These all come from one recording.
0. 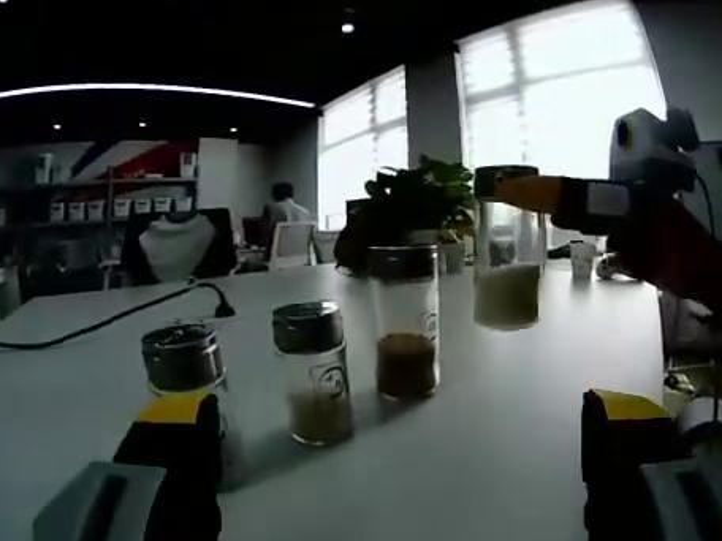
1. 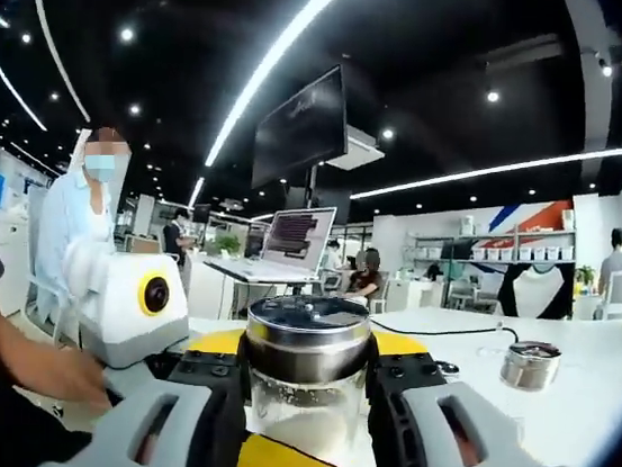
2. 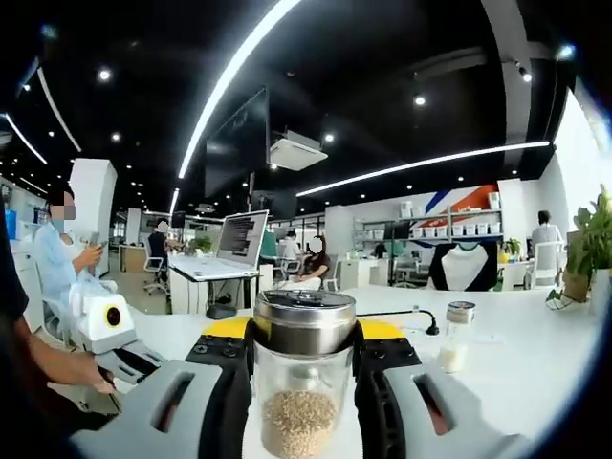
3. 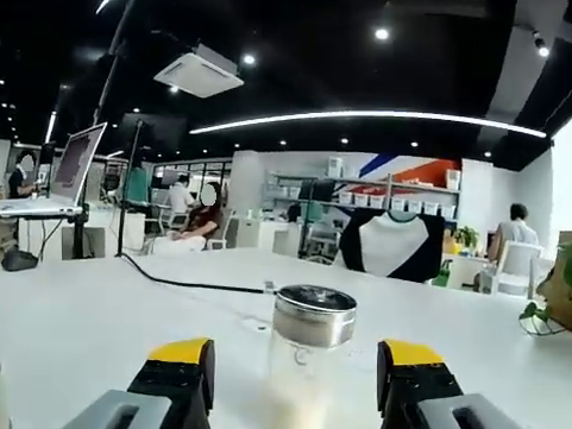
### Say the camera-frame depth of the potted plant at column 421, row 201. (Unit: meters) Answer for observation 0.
0.97

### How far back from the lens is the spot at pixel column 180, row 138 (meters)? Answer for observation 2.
3.04

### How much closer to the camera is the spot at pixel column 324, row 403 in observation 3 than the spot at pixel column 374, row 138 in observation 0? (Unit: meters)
3.38

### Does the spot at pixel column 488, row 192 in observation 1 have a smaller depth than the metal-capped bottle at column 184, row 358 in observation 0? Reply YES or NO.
NO

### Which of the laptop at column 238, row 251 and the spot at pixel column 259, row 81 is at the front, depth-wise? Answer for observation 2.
laptop at column 238, row 251

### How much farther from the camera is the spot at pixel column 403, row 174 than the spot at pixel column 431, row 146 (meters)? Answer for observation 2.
1.40

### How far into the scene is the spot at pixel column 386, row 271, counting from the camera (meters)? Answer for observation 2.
3.96

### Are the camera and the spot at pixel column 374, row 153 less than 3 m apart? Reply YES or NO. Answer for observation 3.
NO

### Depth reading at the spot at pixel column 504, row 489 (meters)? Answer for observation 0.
0.13

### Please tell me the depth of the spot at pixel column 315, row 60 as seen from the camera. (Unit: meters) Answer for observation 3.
2.80

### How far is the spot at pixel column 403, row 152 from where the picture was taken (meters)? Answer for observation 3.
4.66

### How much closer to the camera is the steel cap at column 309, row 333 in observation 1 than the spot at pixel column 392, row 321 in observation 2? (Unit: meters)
0.42

